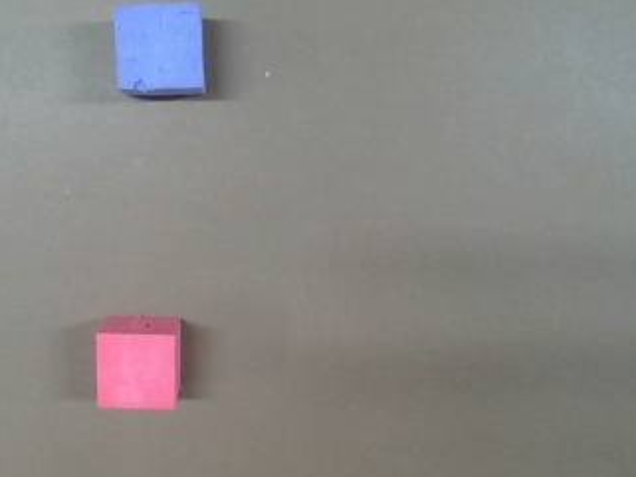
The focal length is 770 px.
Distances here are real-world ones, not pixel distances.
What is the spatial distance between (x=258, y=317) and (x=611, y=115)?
322 millimetres

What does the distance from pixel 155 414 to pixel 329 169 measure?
249mm

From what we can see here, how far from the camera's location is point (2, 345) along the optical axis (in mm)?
605

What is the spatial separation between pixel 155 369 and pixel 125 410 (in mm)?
83

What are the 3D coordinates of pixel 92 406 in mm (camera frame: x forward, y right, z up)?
(619, -189, -141)

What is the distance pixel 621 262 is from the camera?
0.659 meters

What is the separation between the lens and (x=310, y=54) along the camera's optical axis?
61.2cm

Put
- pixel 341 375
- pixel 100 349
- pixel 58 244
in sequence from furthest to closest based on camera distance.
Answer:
pixel 341 375
pixel 58 244
pixel 100 349

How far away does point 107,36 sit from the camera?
1.940 feet

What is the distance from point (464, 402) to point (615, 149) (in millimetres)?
237

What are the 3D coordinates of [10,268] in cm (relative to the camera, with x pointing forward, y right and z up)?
(59.9, -25.0, -2.4)

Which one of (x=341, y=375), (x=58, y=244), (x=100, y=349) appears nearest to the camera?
(x=100, y=349)

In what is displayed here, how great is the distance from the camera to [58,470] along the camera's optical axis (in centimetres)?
62.1

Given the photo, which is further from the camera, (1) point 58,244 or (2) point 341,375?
(2) point 341,375

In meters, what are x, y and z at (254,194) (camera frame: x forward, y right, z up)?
(0.618, -0.052, 0.034)

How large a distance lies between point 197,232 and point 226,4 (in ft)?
0.583

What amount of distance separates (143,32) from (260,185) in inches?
5.91

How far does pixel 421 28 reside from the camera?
0.620 m

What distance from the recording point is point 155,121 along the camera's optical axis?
60.2 centimetres

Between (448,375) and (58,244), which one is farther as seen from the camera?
(448,375)

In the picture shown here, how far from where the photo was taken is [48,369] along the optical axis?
0.611 m

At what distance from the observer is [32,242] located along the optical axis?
600 mm
